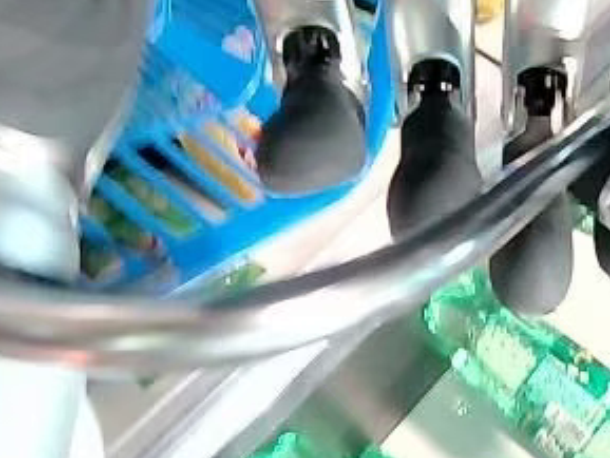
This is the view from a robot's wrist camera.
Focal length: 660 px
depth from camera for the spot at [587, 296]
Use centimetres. Its depth is about 51.7 centimetres.
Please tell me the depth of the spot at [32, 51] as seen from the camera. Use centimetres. Depth: 15.4 centimetres.
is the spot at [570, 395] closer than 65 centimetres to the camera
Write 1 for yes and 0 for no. 1
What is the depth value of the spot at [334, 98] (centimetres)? Around 12.7 centimetres.
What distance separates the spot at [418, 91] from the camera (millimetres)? About 142 millimetres from the camera.
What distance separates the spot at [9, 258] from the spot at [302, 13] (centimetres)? About 7.7 centimetres.
